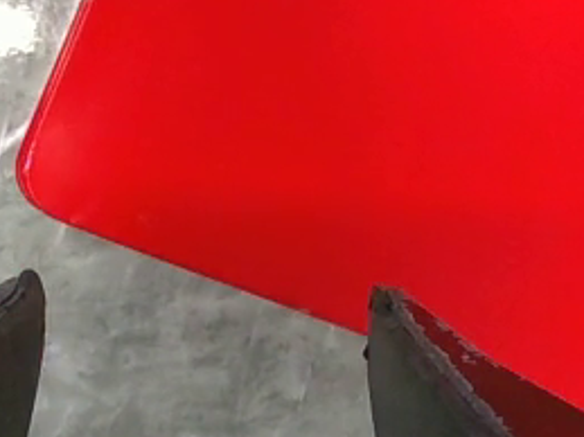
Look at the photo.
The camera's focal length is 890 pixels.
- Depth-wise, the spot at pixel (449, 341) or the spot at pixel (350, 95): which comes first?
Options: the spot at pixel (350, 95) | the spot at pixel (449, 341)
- the spot at pixel (449, 341)
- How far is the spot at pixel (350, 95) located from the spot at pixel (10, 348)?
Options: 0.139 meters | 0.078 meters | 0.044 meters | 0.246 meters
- 0.139 meters
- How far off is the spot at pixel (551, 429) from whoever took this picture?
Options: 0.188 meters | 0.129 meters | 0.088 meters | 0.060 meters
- 0.088 meters
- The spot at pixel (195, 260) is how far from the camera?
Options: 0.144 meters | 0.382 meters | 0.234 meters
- 0.234 meters
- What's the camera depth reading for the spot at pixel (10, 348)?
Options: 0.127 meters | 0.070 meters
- 0.127 meters
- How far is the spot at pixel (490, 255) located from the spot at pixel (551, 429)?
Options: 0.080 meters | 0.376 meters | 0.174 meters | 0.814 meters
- 0.174 meters
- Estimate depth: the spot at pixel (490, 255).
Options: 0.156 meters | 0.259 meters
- 0.259 meters
